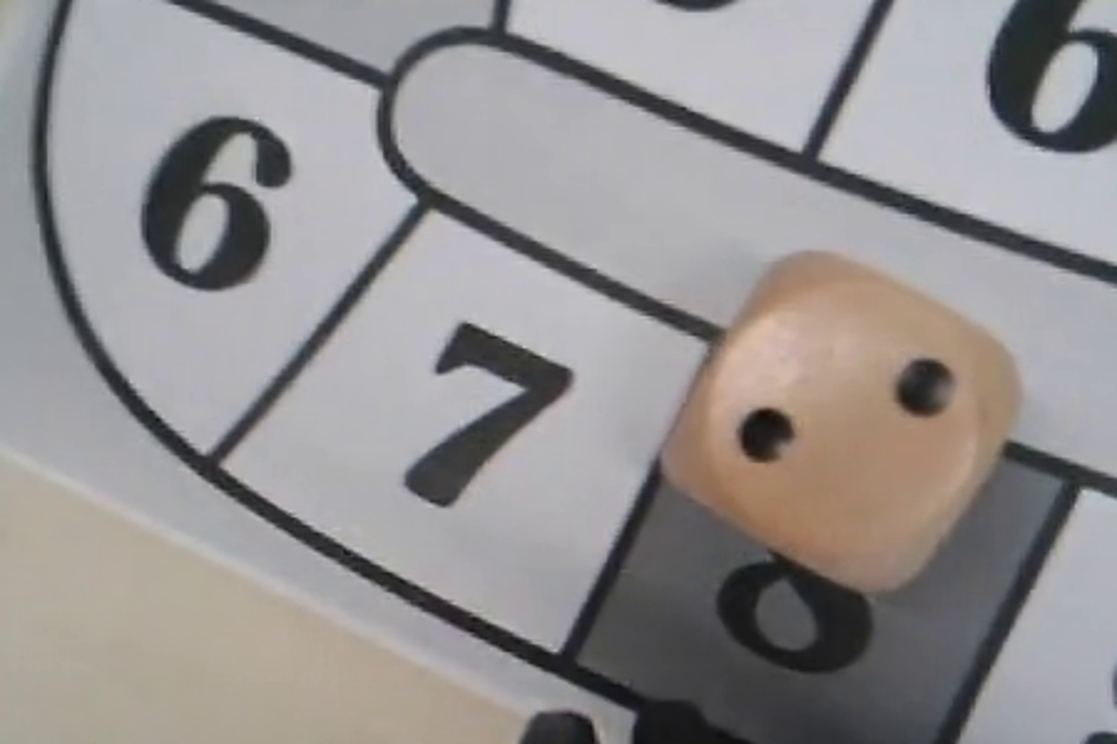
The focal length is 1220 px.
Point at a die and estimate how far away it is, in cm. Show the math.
Location: (842, 414)
Endpoints: (721, 337), (972, 504)
Size in pixels = sqrt((972 - 721)**2 + (504 - 337)**2) = 301 px
Physical size ~ 3.0 cm
Depth = focal length * physical size / size in pixels = 1220 * 3.0 / 301 = 12.2 cm
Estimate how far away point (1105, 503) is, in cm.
14.5
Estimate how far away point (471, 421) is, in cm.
15.8
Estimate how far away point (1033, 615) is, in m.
0.146
